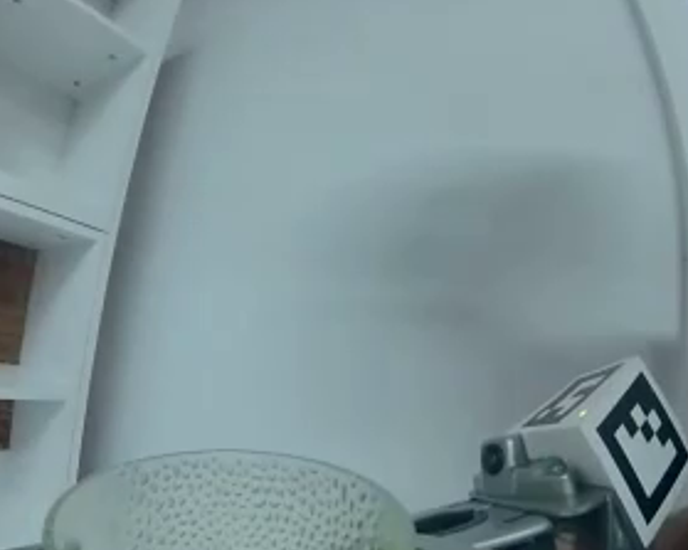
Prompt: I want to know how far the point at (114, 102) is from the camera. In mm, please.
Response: 561 millimetres

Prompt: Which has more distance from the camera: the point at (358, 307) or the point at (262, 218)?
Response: the point at (262, 218)

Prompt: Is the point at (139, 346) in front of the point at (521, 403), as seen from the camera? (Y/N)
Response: N

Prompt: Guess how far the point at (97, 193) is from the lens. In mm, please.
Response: 510 millimetres

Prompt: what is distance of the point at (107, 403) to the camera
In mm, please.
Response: 656 millimetres

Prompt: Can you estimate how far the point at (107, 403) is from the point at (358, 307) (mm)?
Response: 576 millimetres

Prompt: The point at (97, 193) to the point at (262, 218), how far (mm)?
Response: 284 millimetres

